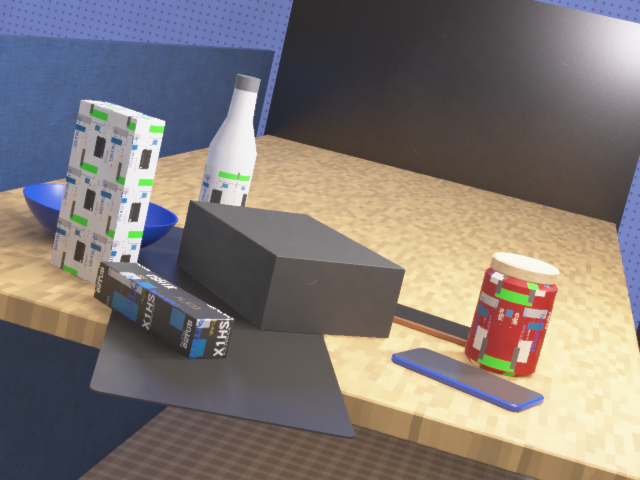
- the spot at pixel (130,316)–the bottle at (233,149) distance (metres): 0.4
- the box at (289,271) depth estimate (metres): 1.2
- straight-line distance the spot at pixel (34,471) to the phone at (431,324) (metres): 1.0
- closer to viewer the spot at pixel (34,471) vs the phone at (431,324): phone at (431,324)
